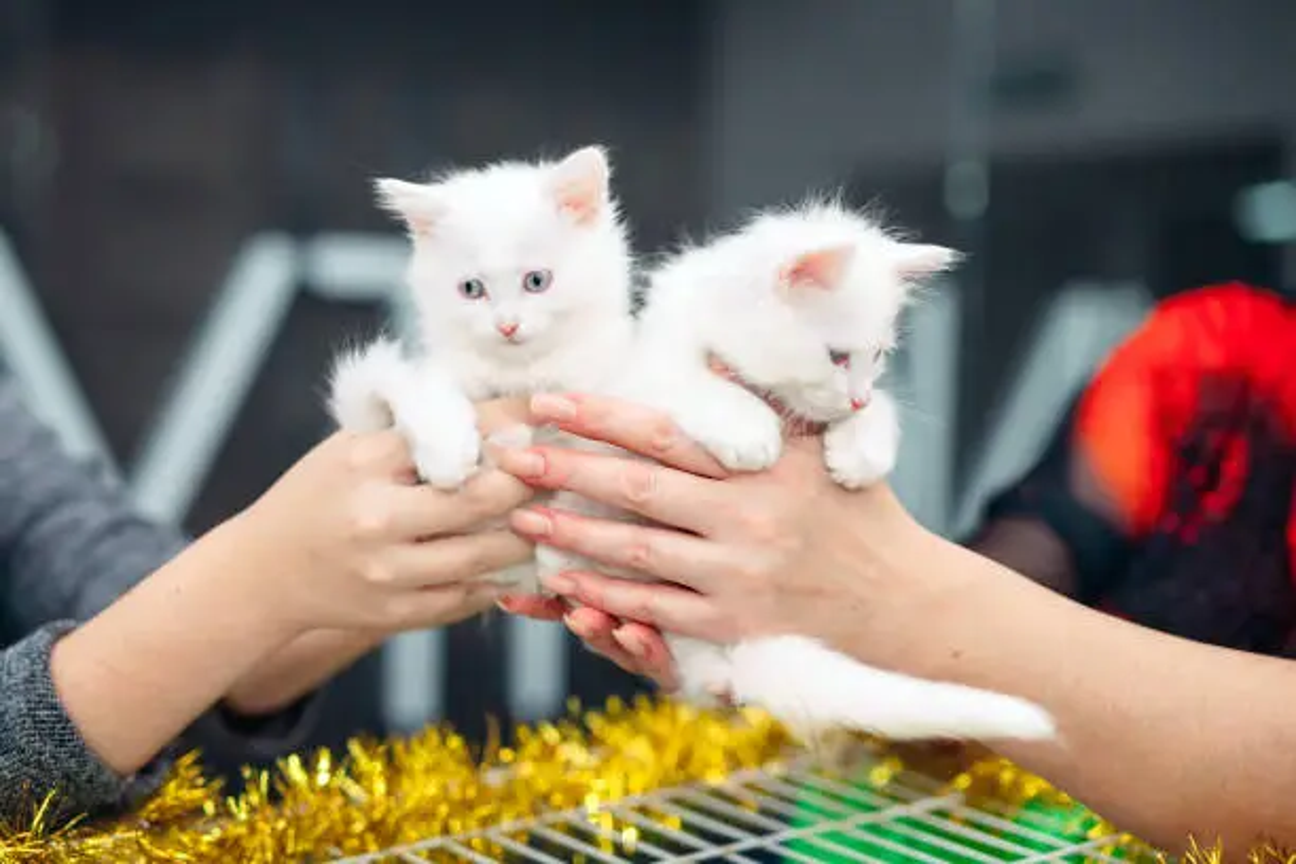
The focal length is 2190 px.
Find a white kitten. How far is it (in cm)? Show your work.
Position in the image: (818, 373)
Edge pixels: (754, 221), (856, 729)
Apparent span = √((856 - 754)² + (729 - 221)²) = 518 px
Real span ≈ 20.0 cm
Distance from the camera = focal length · real span / apparent span = 2190 · 20.0 / 518 = 84.6 cm
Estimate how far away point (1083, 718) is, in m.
0.84
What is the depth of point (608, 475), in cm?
86.2
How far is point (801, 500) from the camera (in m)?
0.87
